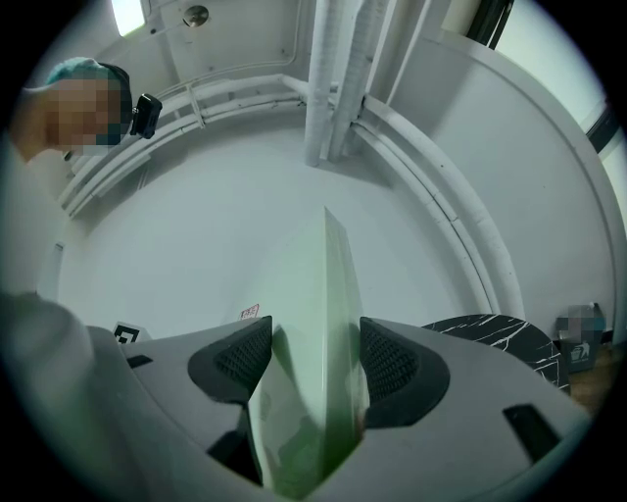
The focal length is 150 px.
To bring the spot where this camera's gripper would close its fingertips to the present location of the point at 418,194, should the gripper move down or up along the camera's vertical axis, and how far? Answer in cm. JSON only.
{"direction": "up", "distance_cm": 33.8}

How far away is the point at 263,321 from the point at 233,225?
850 mm

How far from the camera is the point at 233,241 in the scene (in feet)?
2.491

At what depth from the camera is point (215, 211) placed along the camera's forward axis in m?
0.813

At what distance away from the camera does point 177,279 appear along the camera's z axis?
0.645m

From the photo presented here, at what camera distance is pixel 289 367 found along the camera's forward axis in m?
0.075

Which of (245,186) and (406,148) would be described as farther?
(245,186)

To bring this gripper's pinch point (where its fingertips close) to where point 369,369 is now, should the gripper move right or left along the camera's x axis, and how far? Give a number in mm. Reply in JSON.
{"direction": "right", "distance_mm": 40}

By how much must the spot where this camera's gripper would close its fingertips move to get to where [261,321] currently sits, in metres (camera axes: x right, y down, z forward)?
(-0.026, -0.008, -0.023)

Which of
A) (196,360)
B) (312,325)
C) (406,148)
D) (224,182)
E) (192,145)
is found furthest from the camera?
(192,145)

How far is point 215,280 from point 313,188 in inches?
31.92

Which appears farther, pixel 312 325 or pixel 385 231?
pixel 385 231

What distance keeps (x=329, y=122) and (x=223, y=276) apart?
1155 mm

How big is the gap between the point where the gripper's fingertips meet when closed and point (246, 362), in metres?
0.053

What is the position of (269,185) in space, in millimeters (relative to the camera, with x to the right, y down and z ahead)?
(-296, -418, 919)

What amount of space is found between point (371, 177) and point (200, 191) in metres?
1.277

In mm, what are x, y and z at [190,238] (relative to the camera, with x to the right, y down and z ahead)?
(-742, -60, 735)

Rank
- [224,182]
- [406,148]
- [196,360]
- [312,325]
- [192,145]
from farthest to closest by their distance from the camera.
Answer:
1. [192,145]
2. [224,182]
3. [406,148]
4. [312,325]
5. [196,360]

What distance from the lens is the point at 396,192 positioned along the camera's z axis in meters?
1.017

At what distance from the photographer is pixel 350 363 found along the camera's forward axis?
75 millimetres

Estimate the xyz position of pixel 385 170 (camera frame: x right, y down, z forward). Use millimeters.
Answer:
(549, -609, 1008)

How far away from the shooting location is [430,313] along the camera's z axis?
73.0cm

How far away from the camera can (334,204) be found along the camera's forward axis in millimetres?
919

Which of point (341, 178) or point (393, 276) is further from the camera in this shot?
point (341, 178)

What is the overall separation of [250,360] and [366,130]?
3.715 feet

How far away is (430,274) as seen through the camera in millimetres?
822

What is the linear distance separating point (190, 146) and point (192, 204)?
847 millimetres
